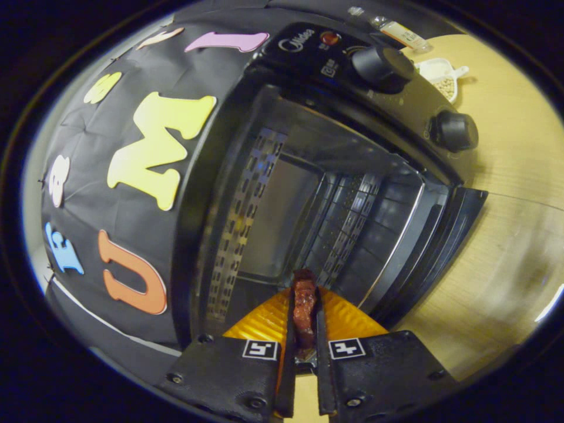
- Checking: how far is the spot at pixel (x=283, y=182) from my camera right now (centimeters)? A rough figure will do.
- 32 centimeters
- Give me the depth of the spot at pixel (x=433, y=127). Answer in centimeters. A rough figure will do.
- 8 centimeters
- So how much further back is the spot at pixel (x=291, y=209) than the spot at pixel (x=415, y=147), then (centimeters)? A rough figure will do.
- 24 centimeters
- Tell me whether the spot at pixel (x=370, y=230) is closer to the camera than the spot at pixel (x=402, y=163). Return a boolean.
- false
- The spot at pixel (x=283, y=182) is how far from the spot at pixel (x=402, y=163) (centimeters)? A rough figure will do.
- 22 centimeters
